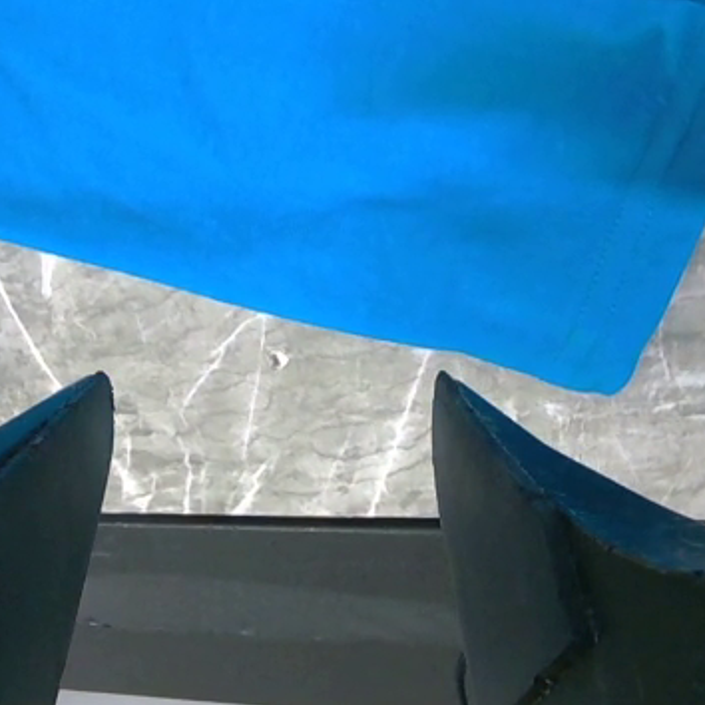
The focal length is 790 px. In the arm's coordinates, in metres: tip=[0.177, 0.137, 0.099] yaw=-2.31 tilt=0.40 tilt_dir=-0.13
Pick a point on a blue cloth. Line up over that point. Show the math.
Blue cloth: at (421, 84)
Where the gripper would land: (353, 205)
Offset right in the picture ≈ 0.016 m
Offset up in the picture ≈ 0.035 m
Picture right, in the arm's axes = (cos(yaw), sin(yaw)) = (cos(-2.31), sin(-2.31)) = (-0.674, -0.739)
Picture up, in the arm's axes = (-sin(yaw), cos(yaw)) = (0.739, -0.674)
Move = offset right * picture right + offset up * picture up = 0.016 * (-0.674, -0.739) + 0.035 * (0.739, -0.674) = (0.015, -0.035) m
Target = tip + move = (0.177, 0.137) + (0.015, -0.035) = (0.192, 0.102) m
Distance to move = sqrt(0.015^2 + (-0.035)^2) = 0.038 m
Lined up before the move (within 0.02 m)? 0.038 >= 0.02, so no
